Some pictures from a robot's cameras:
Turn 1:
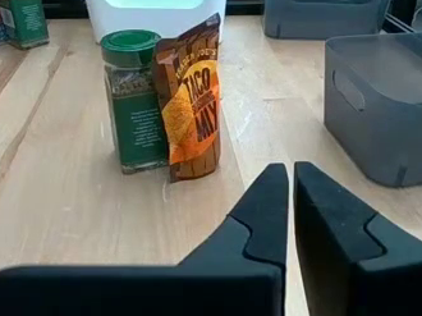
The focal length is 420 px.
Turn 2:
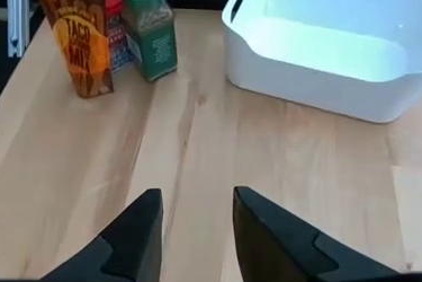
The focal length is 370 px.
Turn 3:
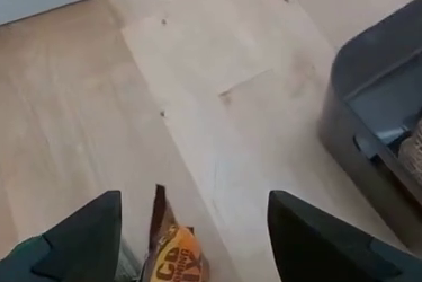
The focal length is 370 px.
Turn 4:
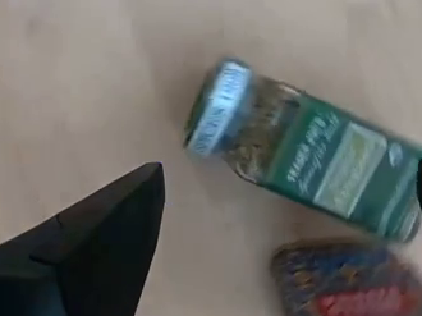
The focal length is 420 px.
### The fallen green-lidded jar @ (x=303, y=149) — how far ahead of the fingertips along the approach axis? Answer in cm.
4.7 centimeters or so.

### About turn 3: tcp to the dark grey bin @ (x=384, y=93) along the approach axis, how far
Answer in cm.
14.2 centimeters more.

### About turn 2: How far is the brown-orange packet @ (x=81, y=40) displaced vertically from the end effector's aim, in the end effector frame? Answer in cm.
Looks like 2.1 centimeters up.

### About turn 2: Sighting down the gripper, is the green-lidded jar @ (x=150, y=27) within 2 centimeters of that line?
No

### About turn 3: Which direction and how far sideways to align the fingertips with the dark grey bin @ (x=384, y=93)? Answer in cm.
13.9 centimeters to the right, roughly.

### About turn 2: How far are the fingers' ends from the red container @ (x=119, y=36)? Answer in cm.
32.9 centimeters from the fingertips.

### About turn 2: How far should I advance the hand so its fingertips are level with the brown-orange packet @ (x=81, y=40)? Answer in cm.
Close to 28.5 centimeters.

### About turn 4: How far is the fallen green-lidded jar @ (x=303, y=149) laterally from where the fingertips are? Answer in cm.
1.2 centimeters to the right, approximately.

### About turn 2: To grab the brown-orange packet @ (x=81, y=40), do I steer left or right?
Left, no doubt.

